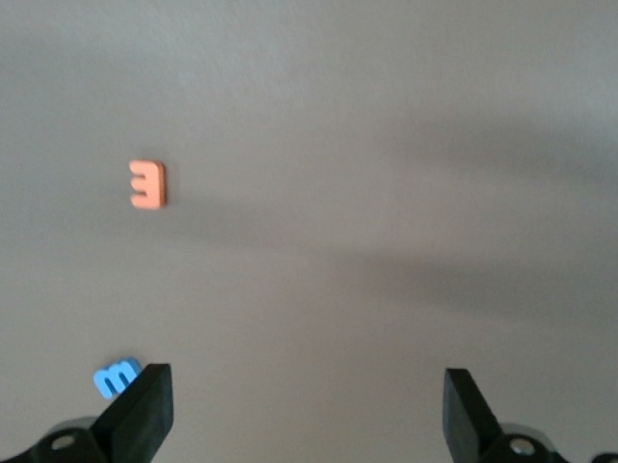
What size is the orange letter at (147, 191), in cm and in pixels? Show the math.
True size ≈ 3.3 cm
Endpoints: (147, 160), (147, 209)
Size in the image = 209 − 160 = 49 px
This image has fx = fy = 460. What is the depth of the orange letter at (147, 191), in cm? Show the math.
Depth = focal length × true size ÷ size in the image = 460 × 3.3 ÷ 49 = 31.0 cm
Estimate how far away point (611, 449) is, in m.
0.335
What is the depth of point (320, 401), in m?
0.350
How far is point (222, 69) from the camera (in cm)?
29.4
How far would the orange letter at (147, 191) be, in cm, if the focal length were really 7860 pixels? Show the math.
Depth = focal length × true size ÷ size in the image = 7860 × 3.3 ÷ 49 = 529.3 cm
